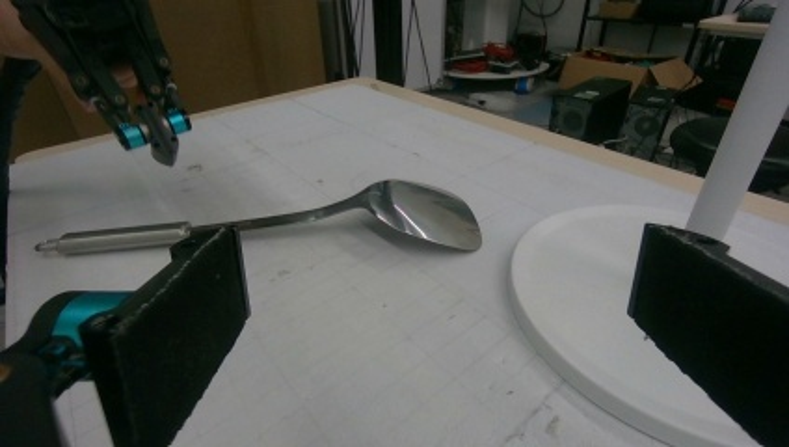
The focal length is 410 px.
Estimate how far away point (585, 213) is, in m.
0.328
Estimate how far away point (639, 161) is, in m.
0.438
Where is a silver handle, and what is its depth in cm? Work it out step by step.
Pixel: (160, 235)
Edges: (35, 247), (191, 231)
Size in the image = √((191 - 35)² + (247 - 231)²) = 157 px
True size ≈ 12.9 cm
Depth = focal length × true size / size in the image = 410 × 12.9 / 157 = 33.7 cm
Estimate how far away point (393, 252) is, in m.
0.315
